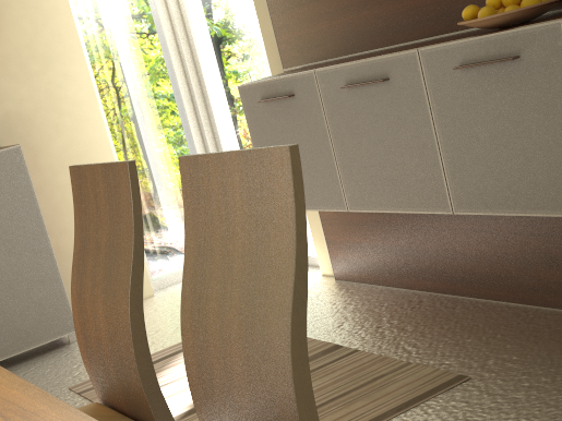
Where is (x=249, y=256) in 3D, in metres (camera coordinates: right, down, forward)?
(-0.05, 0.08, 1.56)

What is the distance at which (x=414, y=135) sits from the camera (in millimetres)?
3352

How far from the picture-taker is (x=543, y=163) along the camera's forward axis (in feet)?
9.48

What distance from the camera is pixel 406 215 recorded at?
409 centimetres

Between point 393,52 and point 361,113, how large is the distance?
298 mm

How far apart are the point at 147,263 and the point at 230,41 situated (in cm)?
132

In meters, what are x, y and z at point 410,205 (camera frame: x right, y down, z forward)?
(0.46, -0.02, 3.48)

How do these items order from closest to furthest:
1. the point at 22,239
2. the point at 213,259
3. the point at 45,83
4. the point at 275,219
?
the point at 275,219 → the point at 213,259 → the point at 22,239 → the point at 45,83

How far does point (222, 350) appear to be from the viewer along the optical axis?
1.62 m

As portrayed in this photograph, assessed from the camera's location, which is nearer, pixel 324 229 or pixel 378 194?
pixel 378 194

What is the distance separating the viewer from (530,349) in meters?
3.20

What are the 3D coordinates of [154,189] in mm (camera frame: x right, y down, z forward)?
(-721, -120, 5514)

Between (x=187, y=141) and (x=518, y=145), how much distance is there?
2.96 metres

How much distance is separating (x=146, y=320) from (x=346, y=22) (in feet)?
6.05

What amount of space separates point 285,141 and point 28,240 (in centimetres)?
145

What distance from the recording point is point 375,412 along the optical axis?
2.99 m

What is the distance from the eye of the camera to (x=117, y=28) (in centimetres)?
539

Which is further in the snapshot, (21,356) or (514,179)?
(21,356)

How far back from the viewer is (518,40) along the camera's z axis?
2.83 meters

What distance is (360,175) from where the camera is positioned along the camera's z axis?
3.68 metres

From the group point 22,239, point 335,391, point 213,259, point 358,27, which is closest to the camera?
point 213,259

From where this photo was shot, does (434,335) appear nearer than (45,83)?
Yes

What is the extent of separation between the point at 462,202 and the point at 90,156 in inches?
100
